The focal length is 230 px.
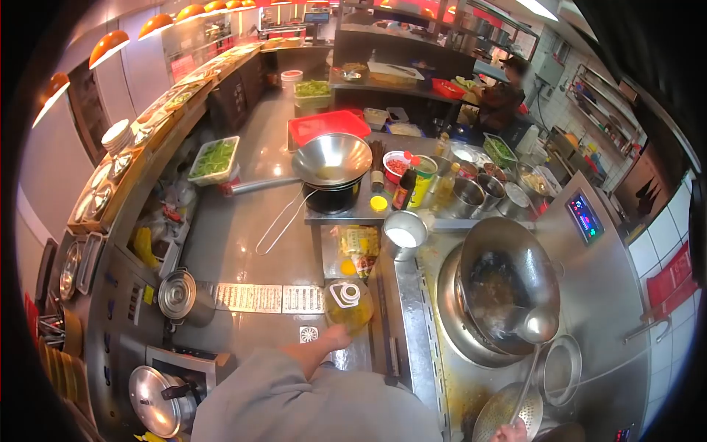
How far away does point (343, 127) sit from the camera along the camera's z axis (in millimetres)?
1049

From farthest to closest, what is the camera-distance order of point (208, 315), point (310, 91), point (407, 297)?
point (310, 91) → point (208, 315) → point (407, 297)

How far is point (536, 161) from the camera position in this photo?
265.2cm

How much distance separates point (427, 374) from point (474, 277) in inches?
15.22

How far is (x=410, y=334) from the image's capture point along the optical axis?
598mm

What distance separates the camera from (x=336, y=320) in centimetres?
122.8

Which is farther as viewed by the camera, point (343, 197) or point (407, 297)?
point (343, 197)

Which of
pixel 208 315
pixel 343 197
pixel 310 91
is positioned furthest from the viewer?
pixel 310 91

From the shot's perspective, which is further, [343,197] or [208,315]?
[208,315]

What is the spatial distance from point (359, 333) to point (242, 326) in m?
0.785

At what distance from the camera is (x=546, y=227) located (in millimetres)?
907

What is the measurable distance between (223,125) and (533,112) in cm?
444.9

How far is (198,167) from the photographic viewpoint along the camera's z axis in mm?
1574

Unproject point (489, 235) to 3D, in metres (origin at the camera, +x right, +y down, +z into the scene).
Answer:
(0.403, 0.014, 0.649)

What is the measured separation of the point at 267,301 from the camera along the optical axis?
1426mm

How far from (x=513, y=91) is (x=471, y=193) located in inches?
53.47

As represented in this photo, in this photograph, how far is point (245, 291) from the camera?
144.9 centimetres

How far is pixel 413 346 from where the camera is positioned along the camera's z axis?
0.580 metres

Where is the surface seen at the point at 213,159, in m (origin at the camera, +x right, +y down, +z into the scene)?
(-1.339, -0.645, 1.648)

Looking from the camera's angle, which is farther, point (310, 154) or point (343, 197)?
point (343, 197)

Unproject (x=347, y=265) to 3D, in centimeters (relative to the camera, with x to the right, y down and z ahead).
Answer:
(-10.0, 21.5, 141.1)

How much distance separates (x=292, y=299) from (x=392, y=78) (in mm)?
1869

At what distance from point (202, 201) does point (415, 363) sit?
2.355 meters
